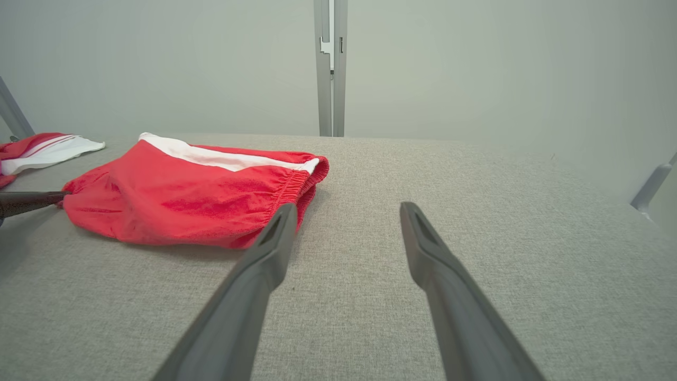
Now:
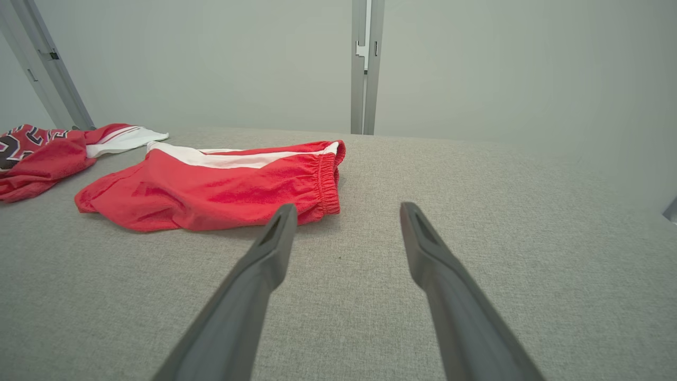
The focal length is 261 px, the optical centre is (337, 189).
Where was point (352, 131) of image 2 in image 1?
[321, 133]
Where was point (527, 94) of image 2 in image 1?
[496, 91]
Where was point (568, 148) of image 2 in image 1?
[537, 144]
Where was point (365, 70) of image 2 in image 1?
[331, 69]
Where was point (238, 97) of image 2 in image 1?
[196, 100]
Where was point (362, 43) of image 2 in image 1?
[326, 39]
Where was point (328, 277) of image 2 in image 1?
[277, 316]
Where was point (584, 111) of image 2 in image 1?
[551, 107]
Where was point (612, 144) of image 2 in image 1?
[579, 138]
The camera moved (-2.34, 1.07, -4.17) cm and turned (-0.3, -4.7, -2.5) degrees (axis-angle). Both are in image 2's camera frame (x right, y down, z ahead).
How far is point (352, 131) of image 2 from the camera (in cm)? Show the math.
Same point in image 1: (321, 133)
Lens distortion: small
With the camera's turn undone = (321, 133) rotated by (0.3, 4.7, 2.5) degrees = (345, 131)
Shift in x = 345 - 352 = -7 px, too small to triangulate
Depth ≈ 81.8 cm
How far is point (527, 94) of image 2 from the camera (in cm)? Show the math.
Same point in image 1: (496, 91)
Lens distortion: small
With the camera's turn undone = (496, 91) rotated by (0.3, 4.7, 2.5) degrees = (532, 92)
Shift in x = 532 - 527 = 5 px, too small to triangulate
Depth ≈ 68.8 cm
